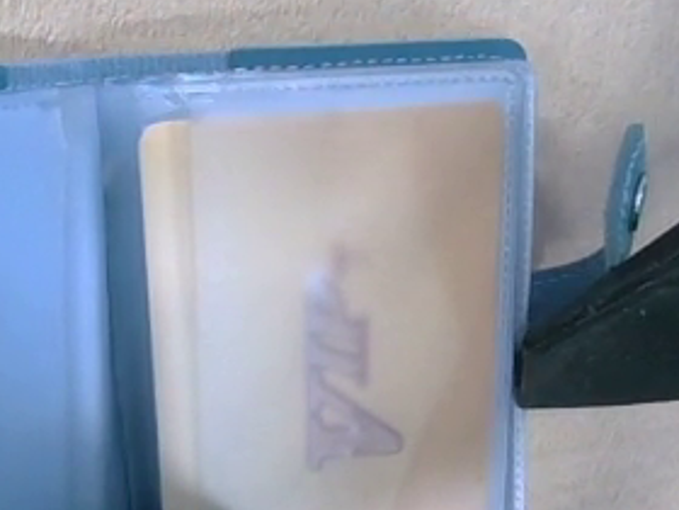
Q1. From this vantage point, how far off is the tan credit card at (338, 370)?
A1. 5.8 inches

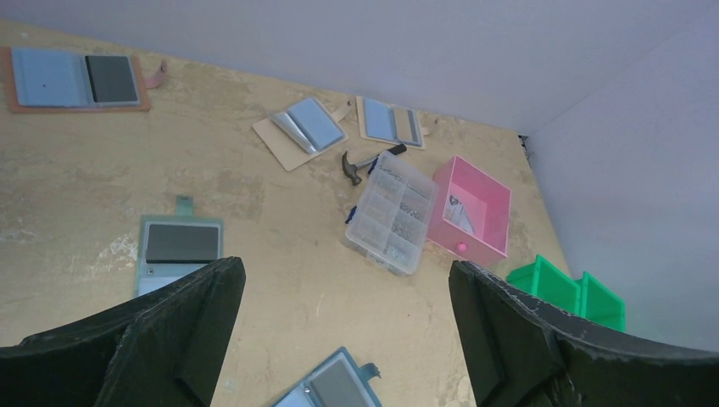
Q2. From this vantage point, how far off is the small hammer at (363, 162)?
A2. 27.6 inches

